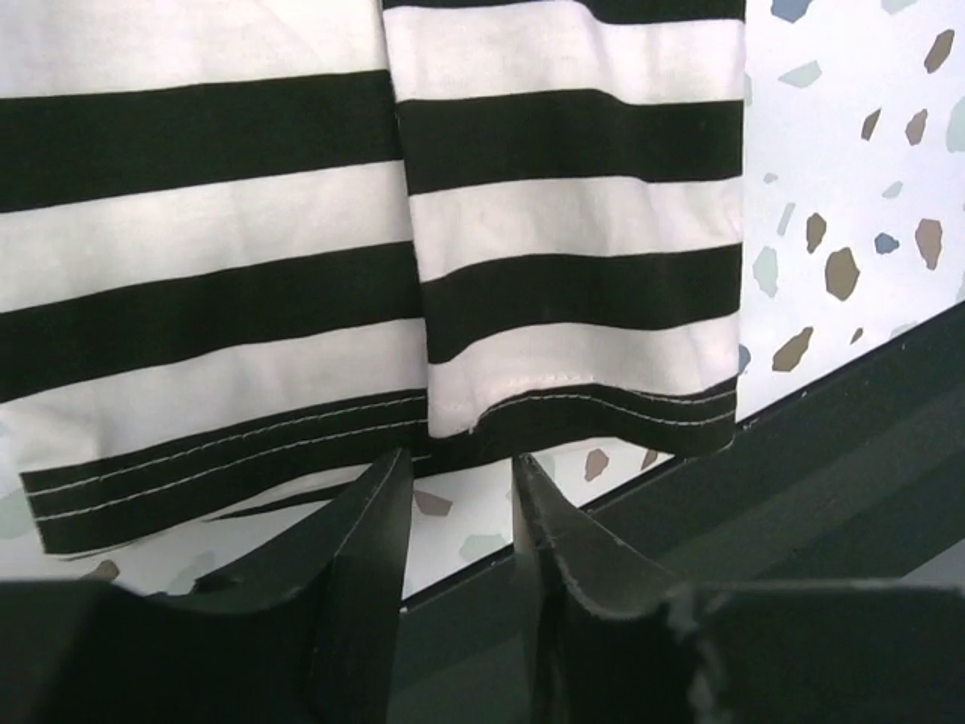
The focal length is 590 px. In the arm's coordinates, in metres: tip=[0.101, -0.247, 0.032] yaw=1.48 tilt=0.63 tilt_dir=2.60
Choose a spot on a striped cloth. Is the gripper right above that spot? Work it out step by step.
Striped cloth: at (252, 302)
Going straight down, the gripper lands at: (445, 441)
Offset right in the image ≈ -0.046 m
Offset up in the image ≈ 0.039 m
Image right, in the arm's axes = (cos(yaw), sin(yaw)) = (cos(1.48), sin(1.48)) = (0.091, 0.996)
Image up, in the arm's axes = (-sin(yaw), cos(yaw)) = (-0.996, 0.091)
Move = offset right × image right + offset up × image up = -0.046 × (0.091, 0.996) + 0.039 × (-0.996, 0.091) = (-0.043, -0.042) m
New position = tip + move = (0.101, -0.247) + (-0.043, -0.042) = (0.058, -0.289) m
Distance to move = √((-0.043)² + (-0.042)²) = 0.060 m
Lined up (within 0.02 m)? 0.060 ≥ 0.02, so no
